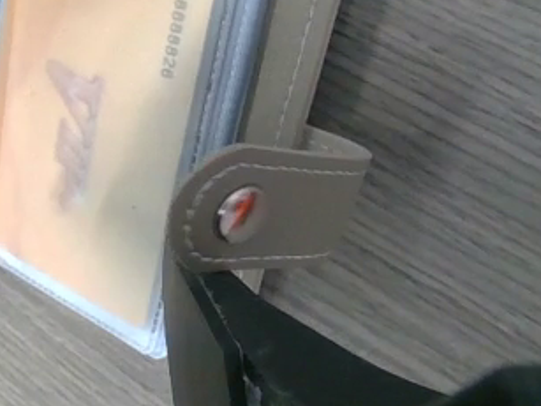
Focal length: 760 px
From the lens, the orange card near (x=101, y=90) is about 15.8 centimeters away.
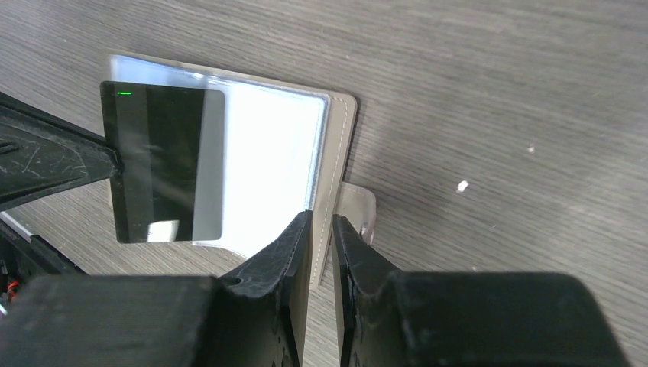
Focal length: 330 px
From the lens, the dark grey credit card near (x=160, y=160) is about 16.8 centimeters away.
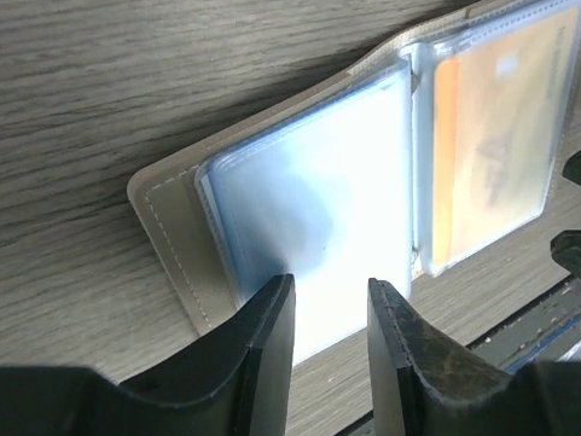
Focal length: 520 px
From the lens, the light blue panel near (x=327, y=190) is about 14.1 centimeters away.
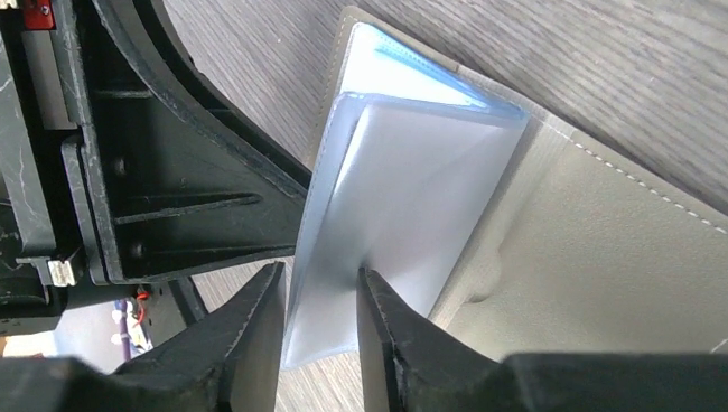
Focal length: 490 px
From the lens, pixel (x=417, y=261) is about 15.4 centimeters away.
